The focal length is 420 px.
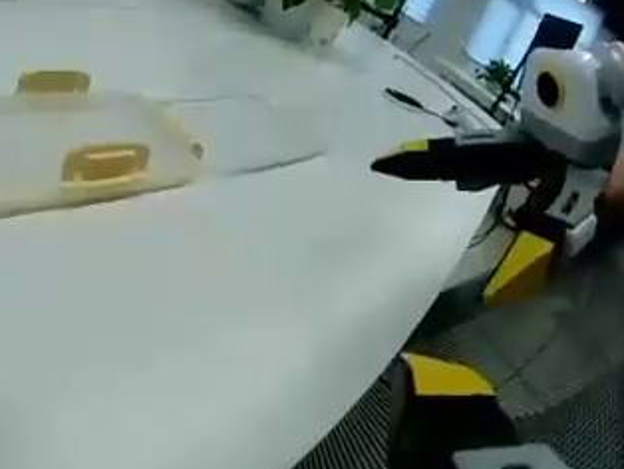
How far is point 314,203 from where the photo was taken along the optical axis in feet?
1.211

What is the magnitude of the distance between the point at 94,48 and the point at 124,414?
0.388 metres

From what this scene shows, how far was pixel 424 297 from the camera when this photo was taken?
35.6 centimetres

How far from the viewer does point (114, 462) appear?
5.54 inches

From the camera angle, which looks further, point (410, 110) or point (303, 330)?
point (410, 110)

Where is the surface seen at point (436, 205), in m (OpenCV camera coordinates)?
(0.161, -0.031, 0.525)

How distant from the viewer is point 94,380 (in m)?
0.160

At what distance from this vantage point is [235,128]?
1.294ft

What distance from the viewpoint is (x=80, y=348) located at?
16.6cm

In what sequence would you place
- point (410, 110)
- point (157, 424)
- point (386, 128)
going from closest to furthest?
1. point (157, 424)
2. point (386, 128)
3. point (410, 110)

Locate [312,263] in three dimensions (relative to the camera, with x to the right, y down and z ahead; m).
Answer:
(0.001, 0.021, 0.307)

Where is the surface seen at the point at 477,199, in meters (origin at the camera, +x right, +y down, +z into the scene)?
(0.278, -0.045, 0.655)

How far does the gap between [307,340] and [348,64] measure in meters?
0.797

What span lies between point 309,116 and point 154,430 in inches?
17.09

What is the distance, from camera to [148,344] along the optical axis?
0.620ft

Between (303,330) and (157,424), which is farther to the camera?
(303,330)

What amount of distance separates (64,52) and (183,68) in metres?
0.144

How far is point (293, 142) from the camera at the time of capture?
43.8 centimetres

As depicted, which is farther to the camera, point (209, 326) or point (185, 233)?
point (185, 233)

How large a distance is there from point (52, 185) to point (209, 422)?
0.533ft

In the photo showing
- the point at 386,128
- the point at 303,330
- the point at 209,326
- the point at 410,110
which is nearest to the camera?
the point at 209,326

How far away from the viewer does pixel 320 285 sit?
0.966 ft

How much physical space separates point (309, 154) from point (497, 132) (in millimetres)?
204
